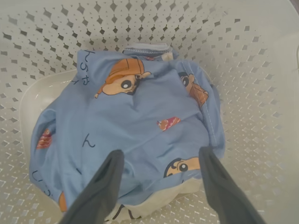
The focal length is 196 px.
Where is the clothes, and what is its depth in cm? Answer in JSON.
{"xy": [136, 127], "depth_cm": 14.4}
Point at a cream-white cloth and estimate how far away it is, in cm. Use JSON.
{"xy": [160, 202], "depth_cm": 19.4}
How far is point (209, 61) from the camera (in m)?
0.218
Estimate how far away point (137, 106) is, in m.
0.151
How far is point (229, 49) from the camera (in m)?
0.193
